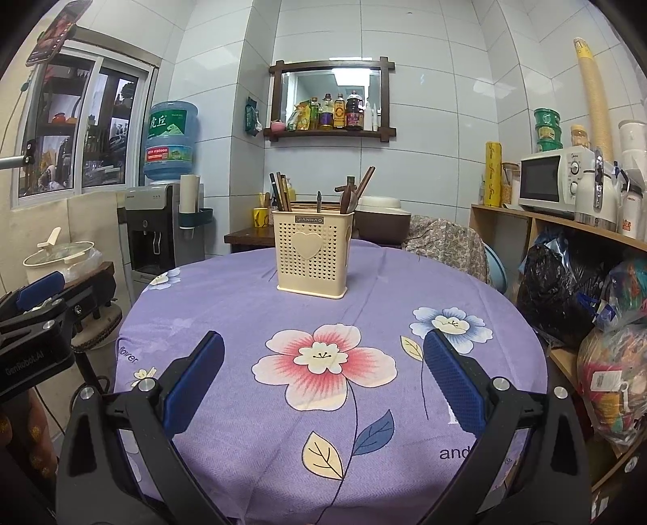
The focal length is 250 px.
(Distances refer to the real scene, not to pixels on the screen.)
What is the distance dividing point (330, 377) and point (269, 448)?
0.361 feet

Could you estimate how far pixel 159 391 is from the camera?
0.060 m

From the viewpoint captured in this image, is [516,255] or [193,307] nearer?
[193,307]

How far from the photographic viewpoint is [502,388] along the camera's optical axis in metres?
0.058

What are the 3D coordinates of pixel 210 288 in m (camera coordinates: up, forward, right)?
(-0.056, 0.470, -0.233)

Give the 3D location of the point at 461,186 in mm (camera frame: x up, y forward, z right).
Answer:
(441, 1264, 811)

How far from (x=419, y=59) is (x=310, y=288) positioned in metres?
1.572

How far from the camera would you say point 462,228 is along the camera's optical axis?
2.988 feet

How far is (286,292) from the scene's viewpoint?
1.541 ft

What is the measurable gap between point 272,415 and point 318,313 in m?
0.217

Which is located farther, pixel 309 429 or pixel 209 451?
pixel 309 429

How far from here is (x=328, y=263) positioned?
438 millimetres

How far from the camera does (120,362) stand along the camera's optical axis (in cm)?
21.6

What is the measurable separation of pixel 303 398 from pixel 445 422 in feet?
0.460

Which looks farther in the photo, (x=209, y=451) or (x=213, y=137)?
(x=213, y=137)

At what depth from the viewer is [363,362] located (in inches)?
10.82

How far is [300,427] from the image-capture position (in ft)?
0.598
